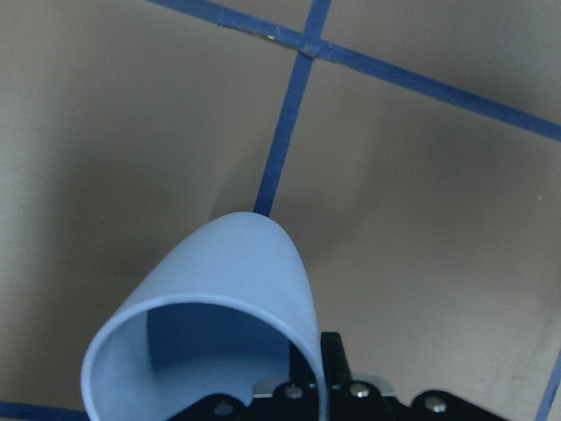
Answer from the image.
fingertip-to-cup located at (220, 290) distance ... 6.2 cm
